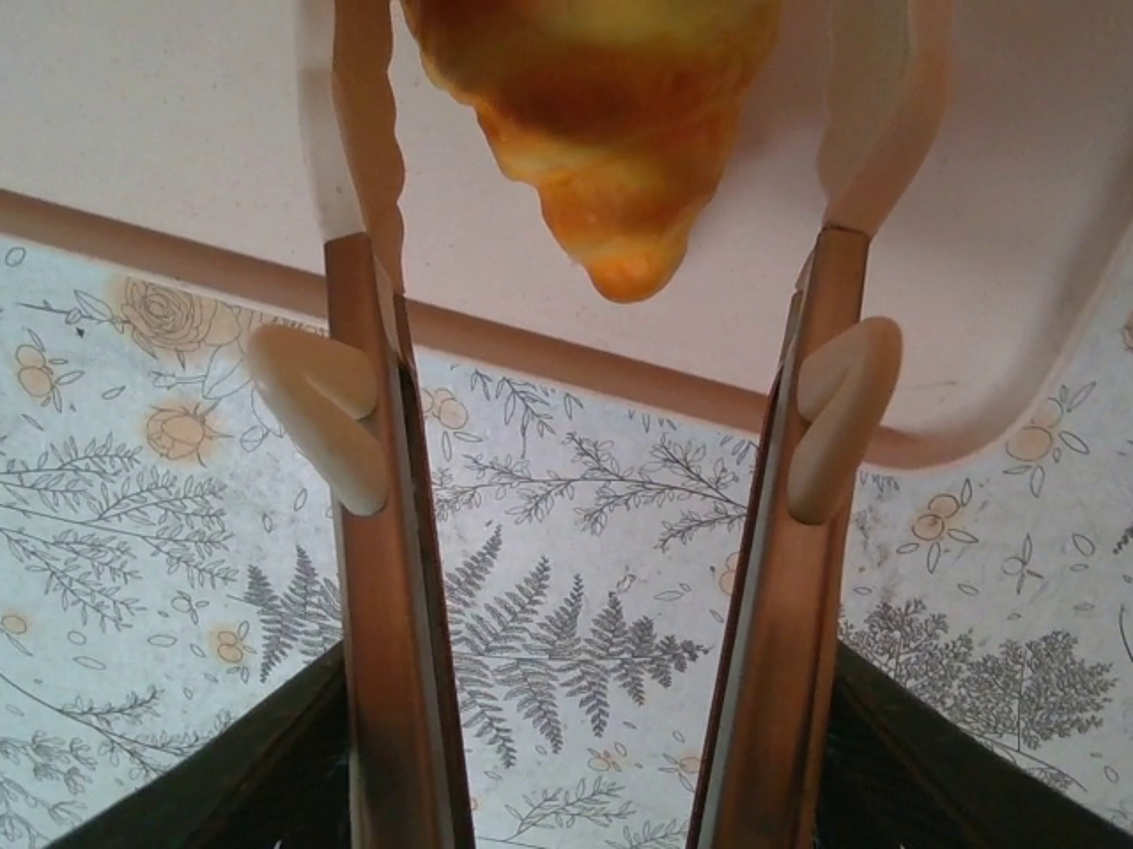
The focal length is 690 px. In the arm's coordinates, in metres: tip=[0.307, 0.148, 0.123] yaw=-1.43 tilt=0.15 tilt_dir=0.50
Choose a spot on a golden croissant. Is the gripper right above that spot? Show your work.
Golden croissant: pixel (572, 119)
Where the gripper would land: (599, 416)
Error right in the picture ≈ -0.004 m
Error up in the picture ≈ 0.074 m
Picture right, in the arm's axes = (cos(yaw), sin(yaw)) = (cos(-1.43), sin(-1.43)) = (0.140, -0.990)
Picture up, in the arm's axes = (-sin(yaw), cos(yaw)) = (0.990, 0.140)
Move = error right × picture right + error up × picture up = -0.004 × (0.140, -0.990) + 0.074 × (0.990, 0.140) = (0.073, 0.014) m
Goal = tip + move = (0.307, 0.148) + (0.073, 0.014) = (0.380, 0.162) m
Distance to move = √(0.073² + 0.014²) = 0.074 m
Lined up (within 0.02 m)? 0.074 ≥ 0.02, so no
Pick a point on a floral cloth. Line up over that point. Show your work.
Floral cloth: pixel (170, 584)
Where the gripper would land: (599, 416)
Error right in the picture ≈ -0.146 m
Error up in the picture ≈ -0.060 m
Picture right, in the arm's axes = (cos(yaw), sin(yaw)) = (cos(-1.43), sin(-1.43)) = (0.140, -0.990)
Picture up, in the arm's axes = (-sin(yaw), cos(yaw)) = (0.990, 0.140)
Move = error right × picture right + error up × picture up = -0.146 × (0.140, -0.990) + (-0.060) × (0.990, 0.140) = (-0.080, 0.136) m
Goal = tip + move = (0.307, 0.148) + (-0.080, 0.136) = (0.227, 0.284) m
Distance to move = √((-0.080)² + 0.136²) = 0.158 m
Already lined up (within 0.02 m)? 0.158 ≥ 0.02, so no
